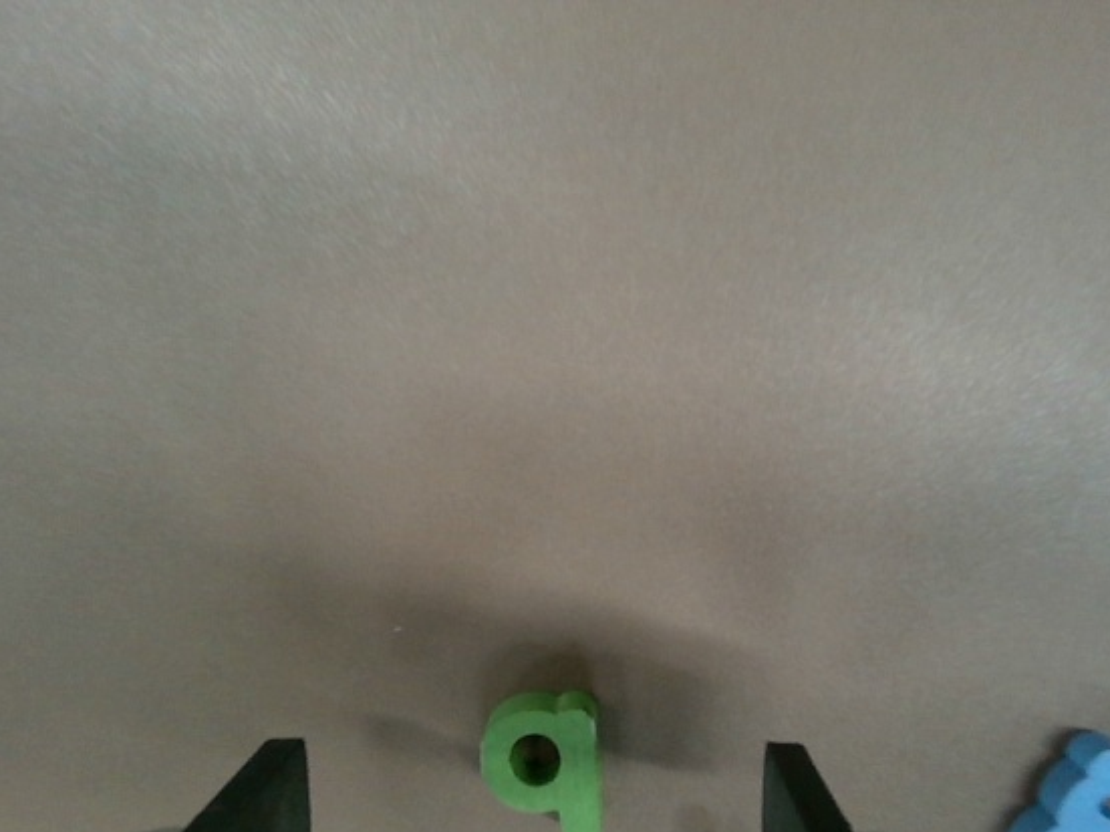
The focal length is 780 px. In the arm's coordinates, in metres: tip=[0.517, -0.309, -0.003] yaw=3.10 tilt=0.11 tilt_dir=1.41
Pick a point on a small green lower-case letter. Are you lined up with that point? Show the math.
Small green lower-case letter: pixel (540, 754)
Going straight down, the gripper lands at: (535, 787)
Error right in the image ~ 0.001 m
Error up in the image ~ 0.005 m
Image right, in the arm's axes = (cos(yaw), sin(yaw)) = (cos(3.10), sin(3.10)) = (-0.999, 0.042)
Image up, in the arm's axes = (-sin(yaw), cos(yaw)) = (-0.042, -0.999)
Move = error right * image right + error up * image up = 0.001 * (-0.999, 0.042) + 0.005 * (-0.042, -0.999) = (-0.001, -0.005) m
New position = tip + move = (0.517, -0.309) + (-0.001, -0.005) = (0.516, -0.314) m
Length of the move = sqrt((-0.001)**2 + (-0.005)**2) = 0.005 m
Lined up (within 0.02 m)? 0.005 < 0.02, so yes
